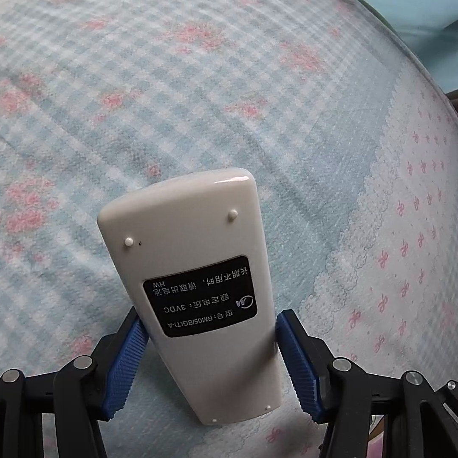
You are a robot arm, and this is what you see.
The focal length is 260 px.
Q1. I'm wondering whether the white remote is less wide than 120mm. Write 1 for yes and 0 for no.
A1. 1

